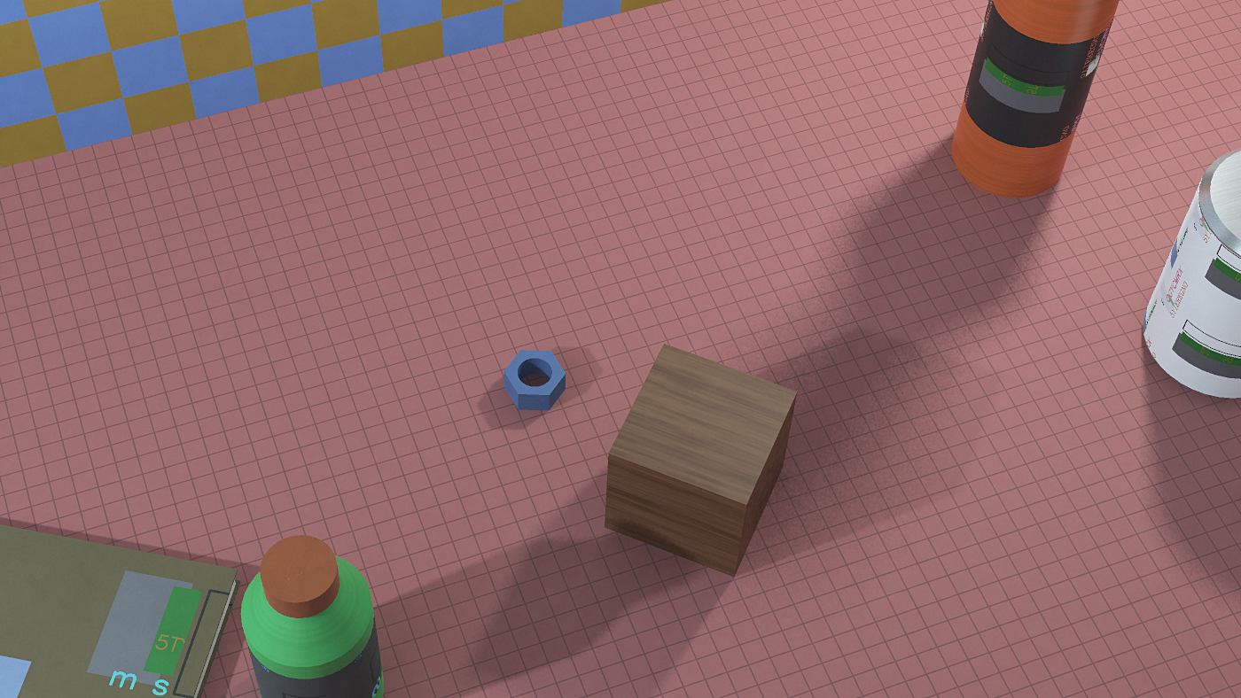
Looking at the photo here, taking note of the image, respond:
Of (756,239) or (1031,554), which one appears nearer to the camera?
(1031,554)

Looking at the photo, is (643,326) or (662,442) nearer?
(662,442)

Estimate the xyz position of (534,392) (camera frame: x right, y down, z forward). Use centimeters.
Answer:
(-4.1, 2.1, 93.5)

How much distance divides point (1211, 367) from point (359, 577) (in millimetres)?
421

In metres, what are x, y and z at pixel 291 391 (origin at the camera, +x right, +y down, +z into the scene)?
(-0.158, 0.021, 0.947)

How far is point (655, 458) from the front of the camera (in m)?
0.856

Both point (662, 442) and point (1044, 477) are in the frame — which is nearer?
point (662, 442)

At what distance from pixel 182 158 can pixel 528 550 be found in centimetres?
29.7

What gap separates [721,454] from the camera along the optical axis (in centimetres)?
85.9

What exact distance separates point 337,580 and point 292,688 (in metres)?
0.058

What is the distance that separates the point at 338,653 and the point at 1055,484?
1.164ft

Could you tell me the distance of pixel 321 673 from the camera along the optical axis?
789 millimetres

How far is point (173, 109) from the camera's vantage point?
1.265m

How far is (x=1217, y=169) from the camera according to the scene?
0.903 meters

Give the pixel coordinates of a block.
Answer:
[698, 459]

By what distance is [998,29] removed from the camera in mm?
954

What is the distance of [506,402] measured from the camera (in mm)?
948

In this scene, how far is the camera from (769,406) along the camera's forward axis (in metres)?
0.874
